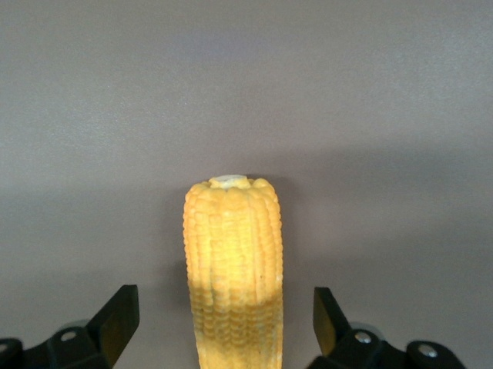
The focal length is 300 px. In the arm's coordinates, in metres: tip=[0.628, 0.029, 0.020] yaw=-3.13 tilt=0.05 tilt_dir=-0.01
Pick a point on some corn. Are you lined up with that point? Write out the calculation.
Corn: pixel (232, 211)
Where the gripper would land: (228, 293)
Gap right in the image ≈ 0.005 m
Gap up in the image ≈ 0.050 m
Image right, in the arm's axes = (cos(yaw), sin(yaw)) = (cos(-3.13), sin(-3.13)) = (-1.000, -0.012)
Image up, in the arm's axes = (-sin(yaw), cos(yaw)) = (0.012, -1.000)
Move = gap right × image right + gap up × image up = 0.005 × (-1.000, -0.012) + 0.050 × (0.012, -1.000) = (-0.004, -0.050) m
Goal = tip + move = (0.628, 0.029) + (-0.004, -0.050) = (0.624, -0.021) m
Length of the move = √((-0.004)² + (-0.050)²) = 0.050 m
Lined up (within 0.02 m)? 0.050 ≥ 0.02, so no
